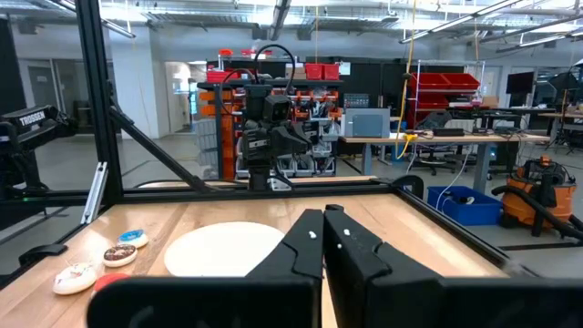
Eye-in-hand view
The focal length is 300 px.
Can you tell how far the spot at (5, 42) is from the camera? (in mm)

Roughly 2371mm.

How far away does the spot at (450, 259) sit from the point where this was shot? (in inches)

Roughly 18.6in.

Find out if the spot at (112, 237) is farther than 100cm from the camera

No.

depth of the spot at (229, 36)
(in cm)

Roughly 491.6cm.

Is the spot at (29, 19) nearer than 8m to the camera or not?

Yes.

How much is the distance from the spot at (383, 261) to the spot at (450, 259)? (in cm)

Roughly 48.8cm.

